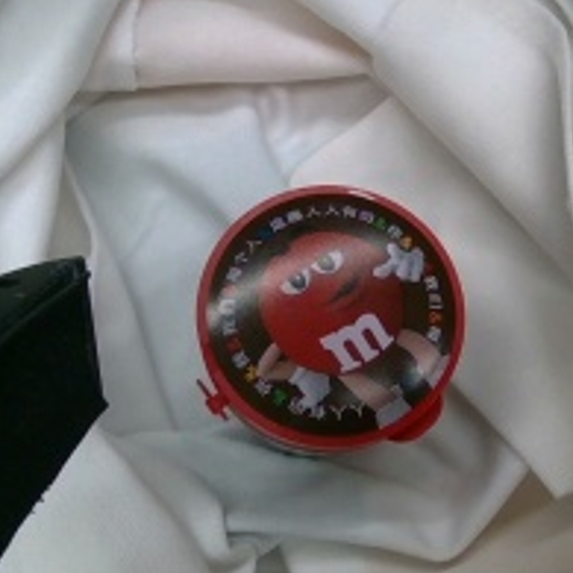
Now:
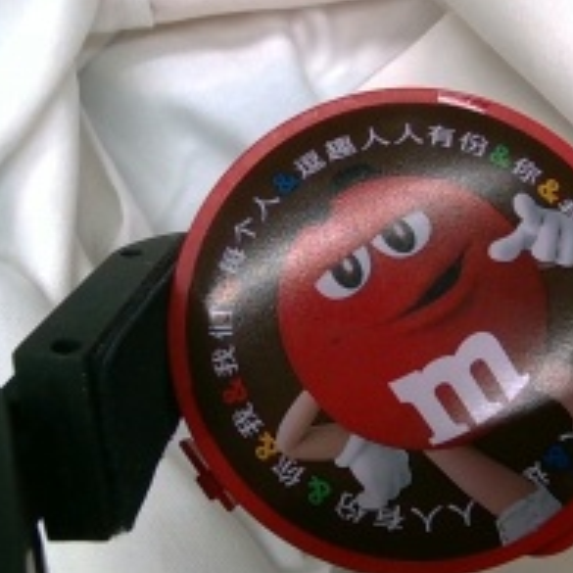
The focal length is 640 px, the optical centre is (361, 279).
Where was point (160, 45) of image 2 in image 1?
[141, 106]
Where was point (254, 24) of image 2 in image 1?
[224, 95]
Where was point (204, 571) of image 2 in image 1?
[134, 552]
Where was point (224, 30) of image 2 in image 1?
[198, 99]
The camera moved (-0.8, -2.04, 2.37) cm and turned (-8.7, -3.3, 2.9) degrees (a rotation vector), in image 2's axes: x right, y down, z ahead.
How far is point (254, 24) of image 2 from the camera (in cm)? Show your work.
In image 1: (224, 95)
Lens distortion: small
Corrected for the turn = (224, 95) rotated by (8.7, 3.3, -2.9) degrees = (243, -6)
Parallax in y = -6 - 24 = -30 px
Pixels from centre = -6 - 279 = -285 px
Depth = (focal length · move down - pixels from centre · move ahead) / parallax = (640 · (-2.04) - (-285) · 2.37) / (-30) = (-1305.6 - (-675.45)) / (-30) = -630.15 / (-30) = 21.0 cm
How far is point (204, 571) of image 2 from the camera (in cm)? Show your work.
In image 1: (134, 552)
Lens distortion: small
Corrected for the turn = (134, 552) rotated by (8.7, 3.3, -2.9) degrees = (196, 449)
Parallax in y = 449 - 571 = -122 px
Pixels from centre = 449 - 279 = 170 px
Depth = (focal length · move down - pixels from centre · move ahead) / parallax = (640 · (-2.04) - 170 · 2.37) / (-122) = (-1305.6 - 402.9) / (-122) = -1708.5 / (-122) = 14.0 cm
